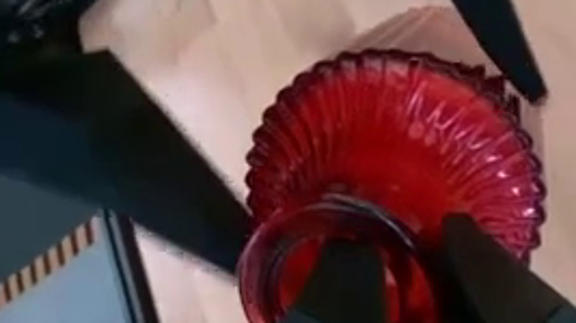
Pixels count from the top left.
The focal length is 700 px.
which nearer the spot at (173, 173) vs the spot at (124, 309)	the spot at (173, 173)
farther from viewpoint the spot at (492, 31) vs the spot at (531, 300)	the spot at (492, 31)
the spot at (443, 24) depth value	13.1 centimeters
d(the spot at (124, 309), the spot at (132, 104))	39.6 centimeters
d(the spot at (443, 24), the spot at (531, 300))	7.1 centimeters
